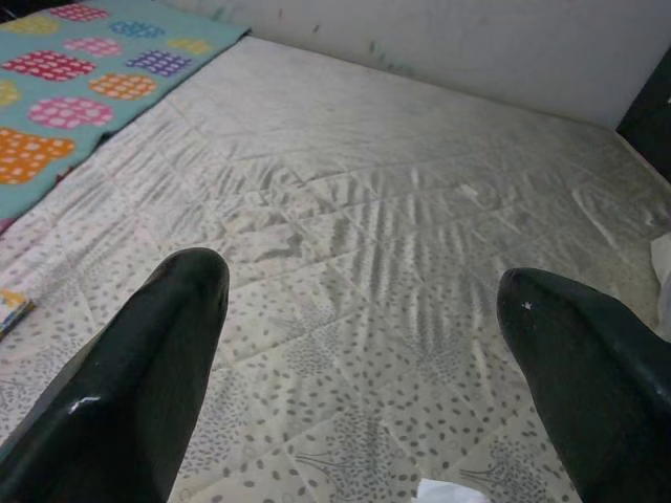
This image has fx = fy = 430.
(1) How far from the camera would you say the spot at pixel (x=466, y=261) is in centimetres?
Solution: 67.9 cm
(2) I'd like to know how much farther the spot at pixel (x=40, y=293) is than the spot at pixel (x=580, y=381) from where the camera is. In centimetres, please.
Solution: 40.2 cm
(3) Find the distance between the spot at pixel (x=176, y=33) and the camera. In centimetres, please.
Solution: 119.0 cm
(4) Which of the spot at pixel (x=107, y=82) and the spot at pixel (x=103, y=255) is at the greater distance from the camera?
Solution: the spot at pixel (x=107, y=82)
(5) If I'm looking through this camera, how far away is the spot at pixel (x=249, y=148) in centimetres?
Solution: 80.7 cm
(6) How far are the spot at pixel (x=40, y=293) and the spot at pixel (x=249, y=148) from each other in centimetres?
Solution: 44.5 cm
